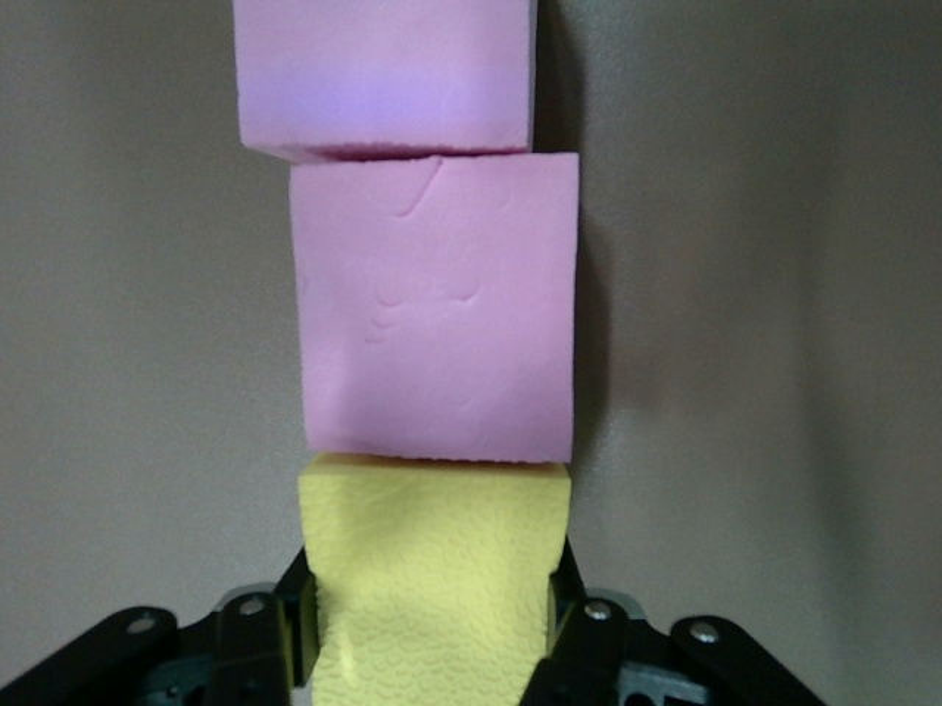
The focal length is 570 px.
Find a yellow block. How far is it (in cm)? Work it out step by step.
Position in the image: (433, 558)
Opposite edges: (318, 580), (546, 580)
Span in the image = 546 - 318 = 228 px
Real span ~ 5.1 cm
Depth = focal length * real span / span in the image = 570 * 5.1 / 228 = 12.8 cm
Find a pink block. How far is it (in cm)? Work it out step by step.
Position in the image: (436, 261)
Opposite edges: (434, 158), (434, 458)
Span in the image = 458 - 158 = 300 px
Real span ~ 6.3 cm
Depth = focal length * real span / span in the image = 570 * 6.3 / 300 = 12.0 cm
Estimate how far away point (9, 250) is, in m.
0.177
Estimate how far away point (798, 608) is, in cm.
19.3
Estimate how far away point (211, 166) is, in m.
0.171
